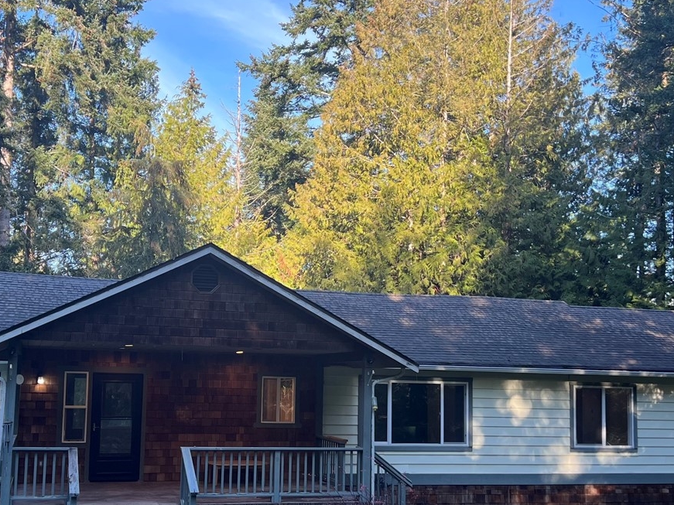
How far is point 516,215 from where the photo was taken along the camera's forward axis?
25991mm

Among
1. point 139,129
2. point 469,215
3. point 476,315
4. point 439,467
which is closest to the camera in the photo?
point 439,467

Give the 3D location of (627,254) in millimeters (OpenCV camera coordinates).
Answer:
(9148, 75, 26450)

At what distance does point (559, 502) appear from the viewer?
50.0ft

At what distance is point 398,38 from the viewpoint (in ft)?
90.0

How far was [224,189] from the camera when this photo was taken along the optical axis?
104 feet

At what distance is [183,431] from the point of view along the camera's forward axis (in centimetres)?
1423

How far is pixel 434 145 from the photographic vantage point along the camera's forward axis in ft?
86.2

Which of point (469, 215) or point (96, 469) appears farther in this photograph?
point (469, 215)

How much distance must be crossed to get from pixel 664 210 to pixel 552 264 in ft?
13.9

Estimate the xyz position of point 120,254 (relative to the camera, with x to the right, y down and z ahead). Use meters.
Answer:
(-7.94, 0.06, 29.99)

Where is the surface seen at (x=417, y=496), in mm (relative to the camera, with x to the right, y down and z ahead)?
(1421, 4312, 14395)

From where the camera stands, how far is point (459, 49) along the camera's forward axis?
26.6 m

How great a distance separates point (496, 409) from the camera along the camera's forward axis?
15.2 meters

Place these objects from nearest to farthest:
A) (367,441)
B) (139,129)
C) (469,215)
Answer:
1. (367,441)
2. (469,215)
3. (139,129)

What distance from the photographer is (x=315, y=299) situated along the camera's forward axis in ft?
56.4

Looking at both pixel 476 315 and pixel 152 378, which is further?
pixel 476 315

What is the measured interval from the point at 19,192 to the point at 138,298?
21.8 metres

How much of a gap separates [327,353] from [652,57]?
69.0 ft

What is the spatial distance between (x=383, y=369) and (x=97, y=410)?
503 cm

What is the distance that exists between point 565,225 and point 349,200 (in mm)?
6828

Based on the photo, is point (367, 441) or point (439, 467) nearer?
point (367, 441)

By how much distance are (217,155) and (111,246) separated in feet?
17.3
